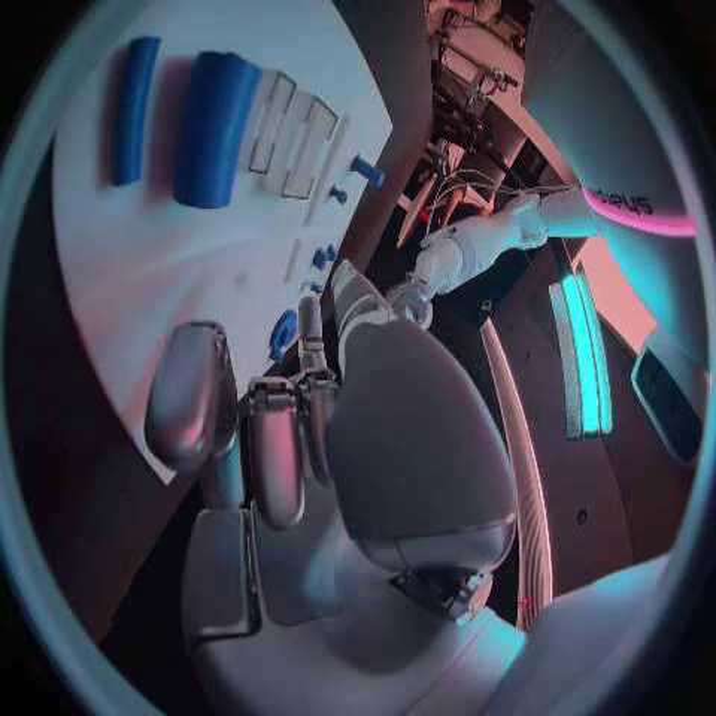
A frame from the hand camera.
how far away is the spot at pixel column 205, row 272 from the camera in this shot
Answer:
The spot at pixel column 205, row 272 sits 0.121 metres from the camera.
Not the pixel distance, the real one: how far is the spot at pixel column 318, row 206 from the spot at pixel column 316, row 179?
Answer:
The estimated distance from the spot at pixel column 316, row 179 to the spot at pixel column 318, row 206 is 0.030 metres.
Is the spot at pixel column 504, row 334 nearer the camera than the spot at pixel column 285, row 300, or is it the reverse?
Answer:
From the camera's viewpoint, the closer of the spot at pixel column 504, row 334 and the spot at pixel column 285, row 300 is the spot at pixel column 285, row 300.
